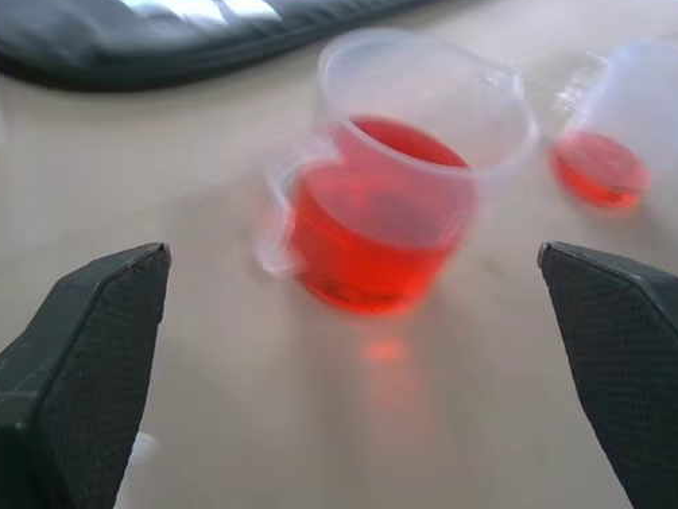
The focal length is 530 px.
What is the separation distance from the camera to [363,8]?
0.390 metres

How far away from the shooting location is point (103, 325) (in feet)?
0.233

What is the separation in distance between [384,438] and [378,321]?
53 millimetres

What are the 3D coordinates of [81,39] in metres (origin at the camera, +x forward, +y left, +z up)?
(0.291, 0.144, 0.121)

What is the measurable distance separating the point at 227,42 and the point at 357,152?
17.7cm

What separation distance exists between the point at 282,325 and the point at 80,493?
0.565ft

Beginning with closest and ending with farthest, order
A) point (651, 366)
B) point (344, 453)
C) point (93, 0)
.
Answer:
point (651, 366)
point (344, 453)
point (93, 0)

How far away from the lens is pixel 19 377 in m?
0.060

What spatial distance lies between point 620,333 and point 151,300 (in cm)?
7.4

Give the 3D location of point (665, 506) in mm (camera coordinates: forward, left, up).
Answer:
(72, -41, -32)

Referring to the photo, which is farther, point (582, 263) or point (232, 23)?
point (232, 23)

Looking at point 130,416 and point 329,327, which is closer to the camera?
point 130,416

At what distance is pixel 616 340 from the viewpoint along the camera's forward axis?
0.271 ft

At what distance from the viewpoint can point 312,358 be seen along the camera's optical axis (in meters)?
0.230

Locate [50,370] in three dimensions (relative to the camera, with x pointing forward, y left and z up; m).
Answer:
(0.060, 0.032, -0.013)

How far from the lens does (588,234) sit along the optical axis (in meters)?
0.320

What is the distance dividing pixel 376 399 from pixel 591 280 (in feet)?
0.487

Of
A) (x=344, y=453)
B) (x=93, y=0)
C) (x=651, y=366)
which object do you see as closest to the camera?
(x=651, y=366)

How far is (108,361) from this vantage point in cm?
7.2

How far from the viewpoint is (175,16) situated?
32.0cm

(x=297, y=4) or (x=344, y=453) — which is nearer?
(x=344, y=453)

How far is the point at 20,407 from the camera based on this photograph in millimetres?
56

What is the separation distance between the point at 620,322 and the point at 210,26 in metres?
0.310
